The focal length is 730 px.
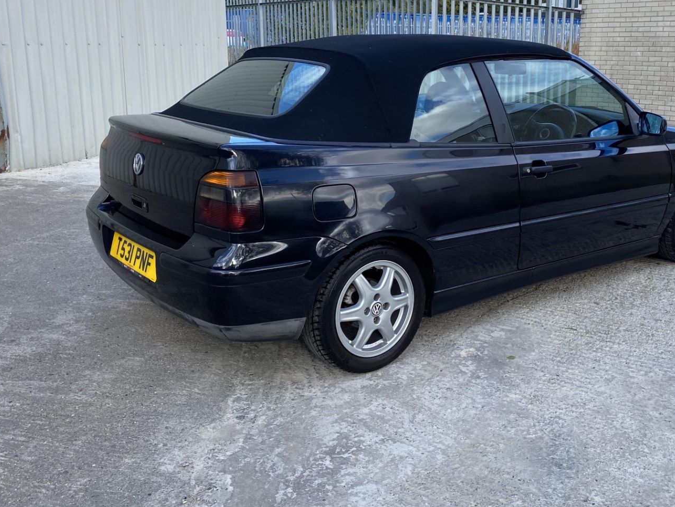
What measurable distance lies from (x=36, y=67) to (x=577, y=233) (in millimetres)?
6502

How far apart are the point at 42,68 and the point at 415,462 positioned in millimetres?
7101

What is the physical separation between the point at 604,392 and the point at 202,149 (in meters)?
2.07

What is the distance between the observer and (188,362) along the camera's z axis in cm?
365

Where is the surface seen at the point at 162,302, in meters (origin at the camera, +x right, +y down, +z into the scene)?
(-0.78, 0.21, 3.35)

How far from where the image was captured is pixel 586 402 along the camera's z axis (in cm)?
317

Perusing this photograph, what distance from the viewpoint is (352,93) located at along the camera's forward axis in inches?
135

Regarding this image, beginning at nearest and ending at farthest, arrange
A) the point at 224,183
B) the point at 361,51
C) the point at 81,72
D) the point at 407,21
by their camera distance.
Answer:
the point at 224,183 < the point at 361,51 < the point at 81,72 < the point at 407,21

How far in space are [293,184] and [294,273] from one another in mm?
371

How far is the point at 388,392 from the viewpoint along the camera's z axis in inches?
130

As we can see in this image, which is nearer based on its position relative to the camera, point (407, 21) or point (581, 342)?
point (581, 342)

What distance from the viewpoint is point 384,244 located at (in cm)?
334

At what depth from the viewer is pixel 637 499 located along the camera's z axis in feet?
8.24

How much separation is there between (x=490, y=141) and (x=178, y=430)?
2.02 meters

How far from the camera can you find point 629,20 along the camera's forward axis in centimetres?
1175

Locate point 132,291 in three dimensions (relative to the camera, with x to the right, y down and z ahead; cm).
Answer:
(-125, 23, 460)

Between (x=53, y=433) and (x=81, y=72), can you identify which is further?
(x=81, y=72)

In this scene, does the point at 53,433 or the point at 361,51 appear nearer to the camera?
the point at 53,433

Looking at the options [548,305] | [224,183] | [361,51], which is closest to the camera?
[224,183]

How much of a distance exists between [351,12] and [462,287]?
962 cm

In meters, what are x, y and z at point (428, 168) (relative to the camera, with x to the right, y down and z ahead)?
(0.43, -0.41, 3.41)

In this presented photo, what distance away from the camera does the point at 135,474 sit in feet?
9.03

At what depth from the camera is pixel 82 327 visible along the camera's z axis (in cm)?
408
